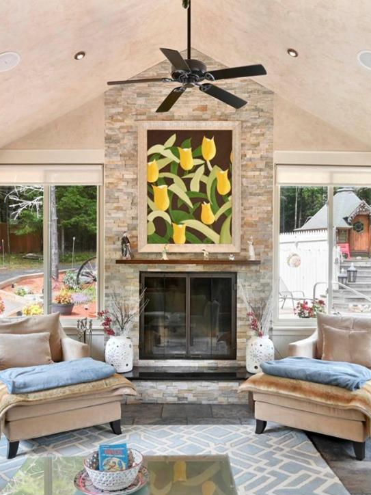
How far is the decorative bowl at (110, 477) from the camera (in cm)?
194.4
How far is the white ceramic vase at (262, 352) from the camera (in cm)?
475.4
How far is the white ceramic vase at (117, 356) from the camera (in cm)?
472.7
